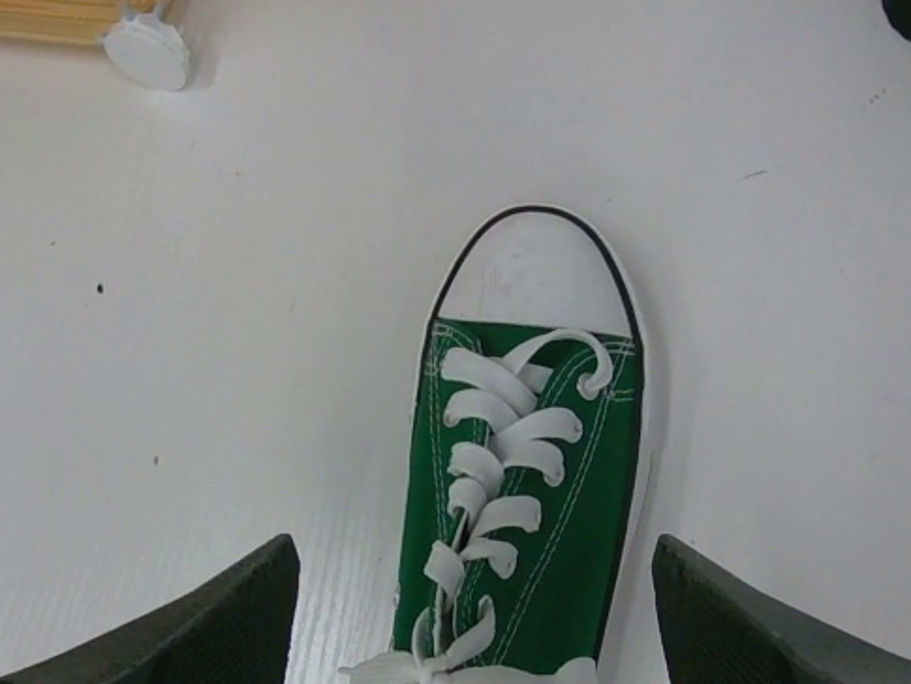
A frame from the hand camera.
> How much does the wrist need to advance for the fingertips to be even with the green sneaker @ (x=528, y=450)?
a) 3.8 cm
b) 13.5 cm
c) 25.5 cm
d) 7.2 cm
d
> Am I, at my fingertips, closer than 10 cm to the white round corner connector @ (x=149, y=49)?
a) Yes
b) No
b
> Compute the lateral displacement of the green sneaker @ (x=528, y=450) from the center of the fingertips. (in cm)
Right: 1.8 cm
